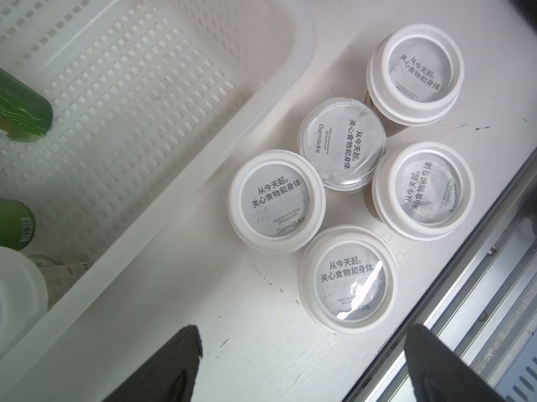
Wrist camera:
1. In photo terms, if a rope tied to the white basket at pixel (161,70) is pulled leftwards, does the white basket at pixel (161,70) move toward the centre or away from the centre?
away from the centre
2. To find the white basket at pixel (161,70) in a copy of this photo flipped top-to-bottom, should you look on the right or left?
left
